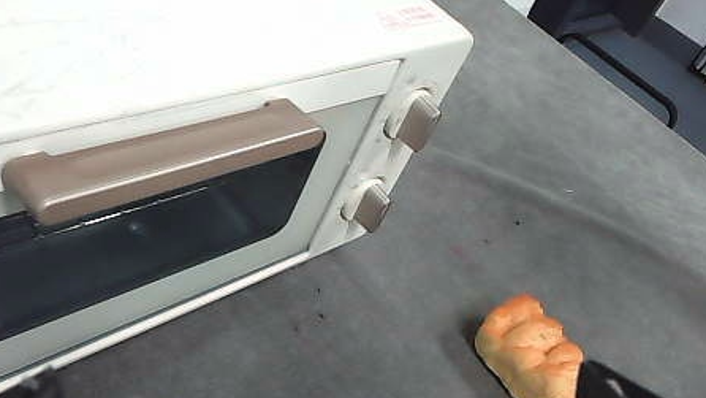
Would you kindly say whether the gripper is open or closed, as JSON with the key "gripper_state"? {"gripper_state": "open"}
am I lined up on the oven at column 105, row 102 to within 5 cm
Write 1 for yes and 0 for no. 0
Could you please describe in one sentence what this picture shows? A white toaster oven with a brownish handle and two knobs sits on a grey surface, with a golden-brown piece of bread near a black gripper tip at the bottom right.
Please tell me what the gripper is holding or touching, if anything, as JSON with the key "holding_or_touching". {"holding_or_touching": "what looks like a golden-brown piece of bread, at least touching the black tip at the lower right"}
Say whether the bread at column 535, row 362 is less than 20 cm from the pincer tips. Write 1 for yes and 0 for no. 0
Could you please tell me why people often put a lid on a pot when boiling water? A lid keeps the heat in, so the water boils sooner.
